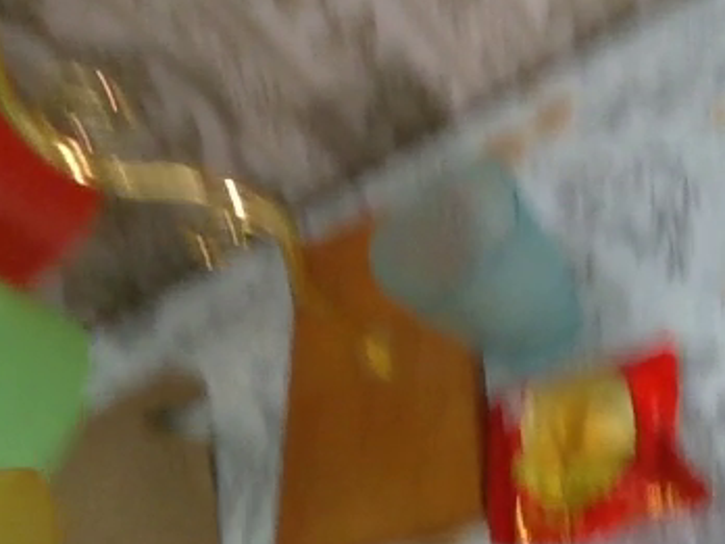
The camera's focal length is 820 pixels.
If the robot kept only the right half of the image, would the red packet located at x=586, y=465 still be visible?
Yes.
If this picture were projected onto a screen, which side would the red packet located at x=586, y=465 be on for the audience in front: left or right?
Right.
